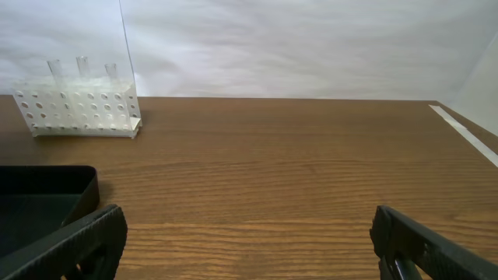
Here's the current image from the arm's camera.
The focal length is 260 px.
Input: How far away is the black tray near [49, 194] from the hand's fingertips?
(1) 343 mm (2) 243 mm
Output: 1
